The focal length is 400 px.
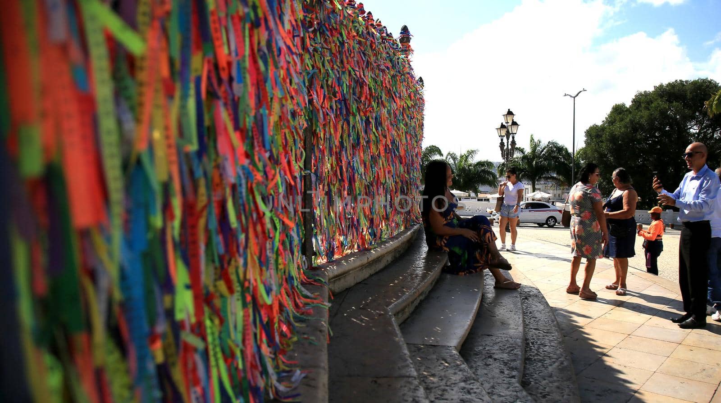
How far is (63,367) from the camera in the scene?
0.63 m

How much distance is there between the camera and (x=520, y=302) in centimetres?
427

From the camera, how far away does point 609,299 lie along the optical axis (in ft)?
17.5

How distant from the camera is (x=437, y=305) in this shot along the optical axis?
11.5 feet

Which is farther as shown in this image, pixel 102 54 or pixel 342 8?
pixel 342 8

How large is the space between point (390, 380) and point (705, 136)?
3376 centimetres

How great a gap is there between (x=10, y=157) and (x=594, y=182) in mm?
5798

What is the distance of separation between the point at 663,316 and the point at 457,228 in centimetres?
261

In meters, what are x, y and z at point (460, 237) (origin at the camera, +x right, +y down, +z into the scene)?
(1.13, 0.40, 4.53)

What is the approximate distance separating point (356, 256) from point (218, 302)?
91.7 inches

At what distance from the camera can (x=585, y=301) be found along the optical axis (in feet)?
17.2

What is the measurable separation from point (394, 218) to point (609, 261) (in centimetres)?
557

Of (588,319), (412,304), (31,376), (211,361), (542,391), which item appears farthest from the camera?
(588,319)

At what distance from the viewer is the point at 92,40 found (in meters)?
0.62

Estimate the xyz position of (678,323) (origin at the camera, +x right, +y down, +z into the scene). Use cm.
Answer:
(343, 132, 431)

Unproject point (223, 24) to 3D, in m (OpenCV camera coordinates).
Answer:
(-0.35, -0.45, 1.03)

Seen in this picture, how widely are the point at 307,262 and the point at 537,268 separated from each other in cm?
598

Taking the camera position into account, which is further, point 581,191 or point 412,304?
point 581,191

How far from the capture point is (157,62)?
2.52ft

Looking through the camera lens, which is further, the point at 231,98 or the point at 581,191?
the point at 581,191

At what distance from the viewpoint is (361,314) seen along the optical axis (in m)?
2.60

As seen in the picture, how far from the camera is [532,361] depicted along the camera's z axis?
3105 millimetres

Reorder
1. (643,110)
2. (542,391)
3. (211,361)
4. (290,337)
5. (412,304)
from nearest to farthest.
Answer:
(211,361), (290,337), (542,391), (412,304), (643,110)
